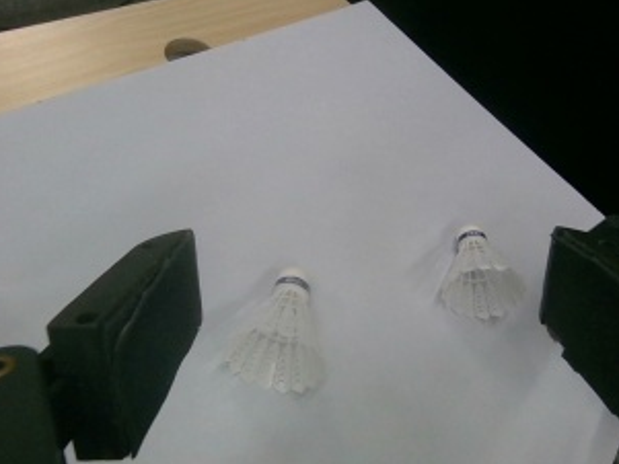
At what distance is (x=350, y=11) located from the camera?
534 millimetres

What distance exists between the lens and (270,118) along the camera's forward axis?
0.413 metres

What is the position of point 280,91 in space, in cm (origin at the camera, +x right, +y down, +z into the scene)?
(-2.8, -13.7, 43.3)

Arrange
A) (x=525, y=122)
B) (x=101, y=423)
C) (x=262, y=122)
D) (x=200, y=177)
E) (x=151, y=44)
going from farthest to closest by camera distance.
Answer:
(x=525, y=122), (x=151, y=44), (x=262, y=122), (x=200, y=177), (x=101, y=423)

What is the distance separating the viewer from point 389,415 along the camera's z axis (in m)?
0.309

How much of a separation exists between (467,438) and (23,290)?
314mm

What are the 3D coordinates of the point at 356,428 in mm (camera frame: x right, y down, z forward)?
(32, 132, 299)

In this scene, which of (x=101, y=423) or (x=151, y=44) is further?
(x=151, y=44)

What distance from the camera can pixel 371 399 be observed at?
0.311m

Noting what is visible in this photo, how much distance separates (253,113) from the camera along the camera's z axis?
408mm

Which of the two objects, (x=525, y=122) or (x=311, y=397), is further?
(x=525, y=122)

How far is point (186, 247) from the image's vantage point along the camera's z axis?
3.56 inches

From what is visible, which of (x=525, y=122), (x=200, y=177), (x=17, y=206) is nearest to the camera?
(x=17, y=206)

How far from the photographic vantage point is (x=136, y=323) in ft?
0.231

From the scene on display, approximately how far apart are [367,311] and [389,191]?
0.401 feet

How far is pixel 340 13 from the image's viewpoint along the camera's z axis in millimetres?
525

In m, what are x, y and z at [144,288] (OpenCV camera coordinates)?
(-0.027, 0.009, 0.074)

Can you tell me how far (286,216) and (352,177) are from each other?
80 mm

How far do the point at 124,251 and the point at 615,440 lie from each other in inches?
16.02

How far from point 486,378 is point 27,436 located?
0.350 meters

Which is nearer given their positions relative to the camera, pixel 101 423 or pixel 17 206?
pixel 101 423

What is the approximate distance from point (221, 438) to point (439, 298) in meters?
0.200

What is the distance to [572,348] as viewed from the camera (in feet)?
0.278
